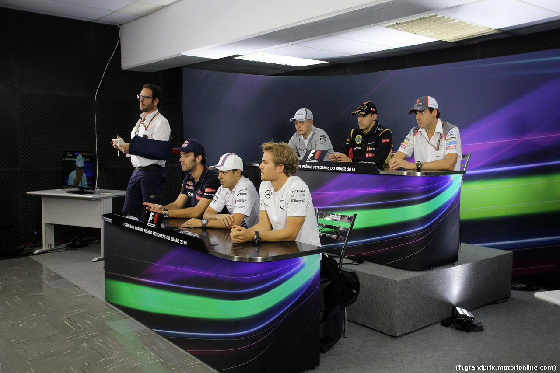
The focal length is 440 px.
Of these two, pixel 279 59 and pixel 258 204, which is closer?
pixel 258 204

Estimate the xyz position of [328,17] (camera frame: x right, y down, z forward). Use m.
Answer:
(0.38, -1.32, 3.42)

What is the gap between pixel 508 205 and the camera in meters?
4.61

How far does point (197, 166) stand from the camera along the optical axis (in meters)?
3.61

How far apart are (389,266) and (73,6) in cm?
462

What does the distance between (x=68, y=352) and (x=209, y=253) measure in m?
1.20

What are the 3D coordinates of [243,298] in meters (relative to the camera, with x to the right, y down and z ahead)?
(-0.19, 0.59, 2.30)

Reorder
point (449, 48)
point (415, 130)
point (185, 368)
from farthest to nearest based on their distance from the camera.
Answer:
point (449, 48) → point (415, 130) → point (185, 368)

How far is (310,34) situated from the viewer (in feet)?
13.2

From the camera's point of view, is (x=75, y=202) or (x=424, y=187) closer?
(x=424, y=187)

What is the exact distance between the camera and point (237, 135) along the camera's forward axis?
6137 millimetres

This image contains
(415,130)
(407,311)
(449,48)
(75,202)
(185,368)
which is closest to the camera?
(185,368)

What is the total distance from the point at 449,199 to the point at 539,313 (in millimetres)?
1225

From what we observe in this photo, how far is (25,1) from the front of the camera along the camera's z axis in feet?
16.5

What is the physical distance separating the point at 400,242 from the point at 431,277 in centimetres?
34

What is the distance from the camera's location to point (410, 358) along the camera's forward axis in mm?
2713

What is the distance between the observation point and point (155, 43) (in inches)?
213

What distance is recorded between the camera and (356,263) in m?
3.56

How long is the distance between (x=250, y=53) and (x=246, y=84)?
3.41ft

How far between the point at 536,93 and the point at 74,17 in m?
5.54

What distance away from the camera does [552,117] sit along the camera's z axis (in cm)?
427

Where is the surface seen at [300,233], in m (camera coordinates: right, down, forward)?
(0.13, 0.30, 2.75)

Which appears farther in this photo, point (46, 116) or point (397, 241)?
point (46, 116)
